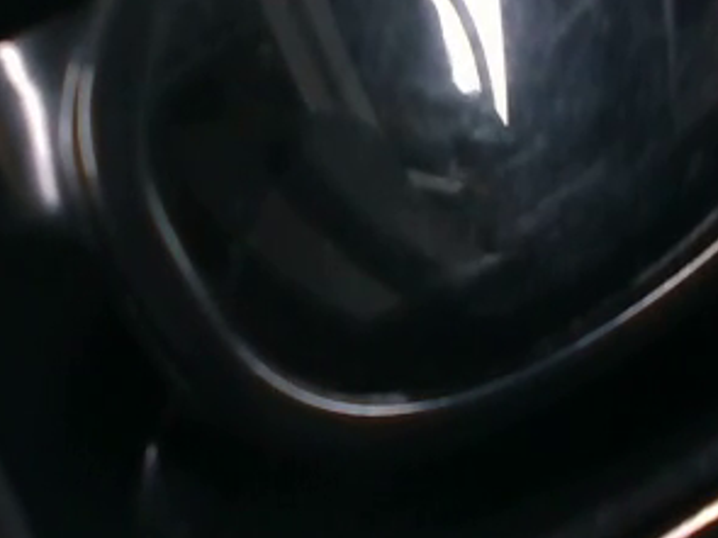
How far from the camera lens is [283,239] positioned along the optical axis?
9.0 centimetres

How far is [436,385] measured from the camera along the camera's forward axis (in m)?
0.095

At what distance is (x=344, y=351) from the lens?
0.303 ft

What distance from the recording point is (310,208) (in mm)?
90

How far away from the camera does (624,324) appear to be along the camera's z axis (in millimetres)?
99

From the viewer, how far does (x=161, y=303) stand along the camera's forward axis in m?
0.089
